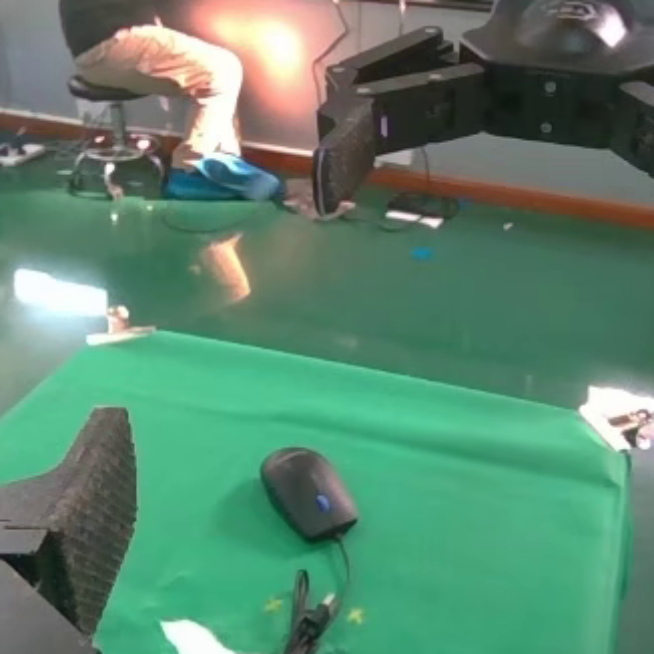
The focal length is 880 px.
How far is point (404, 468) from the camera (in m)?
0.819
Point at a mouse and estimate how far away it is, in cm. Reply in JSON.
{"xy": [307, 494], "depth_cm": 74.3}
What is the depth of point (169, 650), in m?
0.630
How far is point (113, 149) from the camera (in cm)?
360.0
